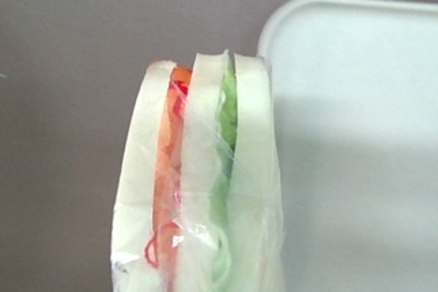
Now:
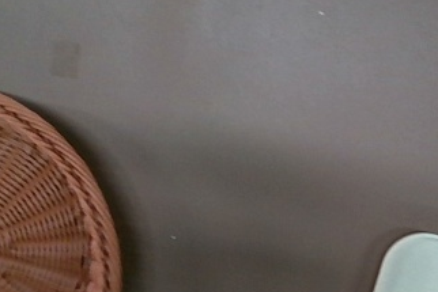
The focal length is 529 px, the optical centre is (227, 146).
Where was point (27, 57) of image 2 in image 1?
out of view
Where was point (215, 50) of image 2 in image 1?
out of view
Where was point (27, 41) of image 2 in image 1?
out of view
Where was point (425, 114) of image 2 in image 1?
out of view
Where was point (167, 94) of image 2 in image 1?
out of view
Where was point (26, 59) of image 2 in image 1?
out of view
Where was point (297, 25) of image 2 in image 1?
out of view
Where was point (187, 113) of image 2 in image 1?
out of view
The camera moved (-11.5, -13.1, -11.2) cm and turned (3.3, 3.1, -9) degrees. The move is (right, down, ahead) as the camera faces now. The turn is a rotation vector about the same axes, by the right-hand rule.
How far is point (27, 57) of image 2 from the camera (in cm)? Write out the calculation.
Match in image 1: out of view, so can't triangulate
Depth by eye: about 45.3 cm
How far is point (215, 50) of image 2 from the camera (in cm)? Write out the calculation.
Match in image 1: out of view, so can't triangulate
Depth by eye: about 43.5 cm
